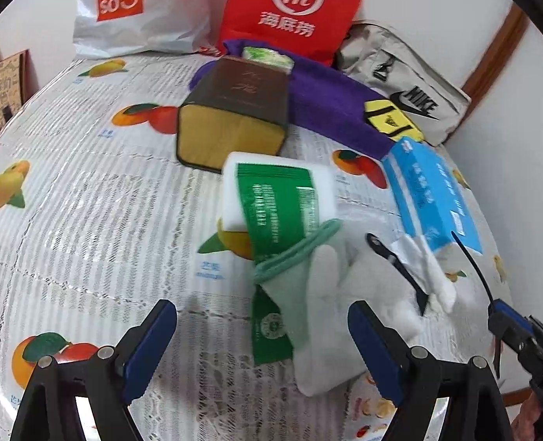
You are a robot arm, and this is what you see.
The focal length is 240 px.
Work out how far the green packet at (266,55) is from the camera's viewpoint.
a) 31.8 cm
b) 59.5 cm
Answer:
a
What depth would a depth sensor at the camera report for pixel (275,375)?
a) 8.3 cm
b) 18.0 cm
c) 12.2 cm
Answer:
c
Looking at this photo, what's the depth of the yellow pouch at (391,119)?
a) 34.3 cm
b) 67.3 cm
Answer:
a
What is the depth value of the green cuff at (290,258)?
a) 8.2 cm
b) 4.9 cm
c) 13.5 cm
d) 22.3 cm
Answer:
c
